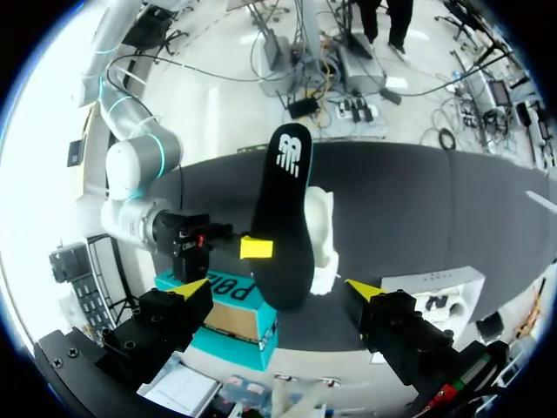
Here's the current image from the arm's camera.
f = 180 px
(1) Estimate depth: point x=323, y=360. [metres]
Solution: 1.361 meters.
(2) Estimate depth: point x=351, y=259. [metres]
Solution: 0.475 meters.
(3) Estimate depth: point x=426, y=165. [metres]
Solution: 0.385 meters.
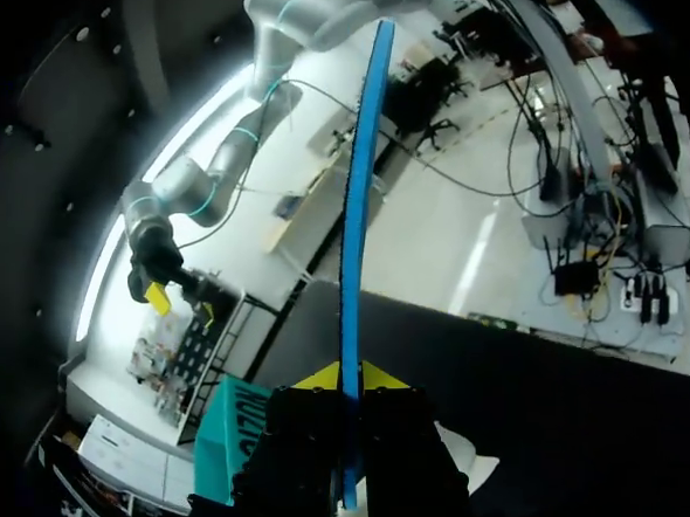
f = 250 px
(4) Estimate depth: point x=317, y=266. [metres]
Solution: 3.276 meters.
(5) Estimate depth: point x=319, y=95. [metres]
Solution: 3.119 meters.
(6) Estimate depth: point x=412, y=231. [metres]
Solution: 2.019 meters.
